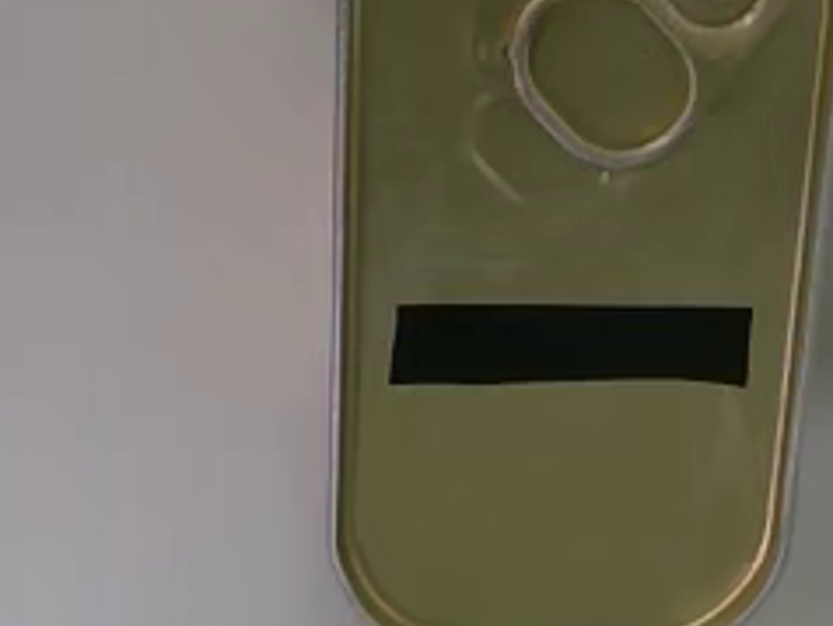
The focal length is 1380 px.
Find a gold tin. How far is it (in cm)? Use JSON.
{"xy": [586, 22], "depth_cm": 15.2}
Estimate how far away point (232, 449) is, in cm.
21.7
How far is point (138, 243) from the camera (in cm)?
20.6
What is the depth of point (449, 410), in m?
0.164
